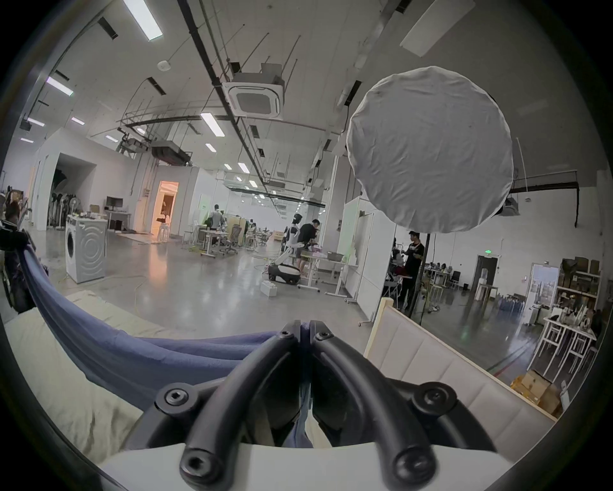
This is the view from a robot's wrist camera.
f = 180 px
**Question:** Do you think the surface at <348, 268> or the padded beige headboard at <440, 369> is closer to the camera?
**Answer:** the padded beige headboard at <440, 369>

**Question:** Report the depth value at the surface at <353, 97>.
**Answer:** around 329.9 centimetres

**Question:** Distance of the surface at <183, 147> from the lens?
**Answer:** around 541.7 centimetres

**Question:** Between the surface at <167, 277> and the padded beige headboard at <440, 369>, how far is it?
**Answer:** around 361.5 centimetres

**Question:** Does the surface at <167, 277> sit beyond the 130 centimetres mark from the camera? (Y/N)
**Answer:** Y

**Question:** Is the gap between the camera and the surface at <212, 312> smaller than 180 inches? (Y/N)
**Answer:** Y

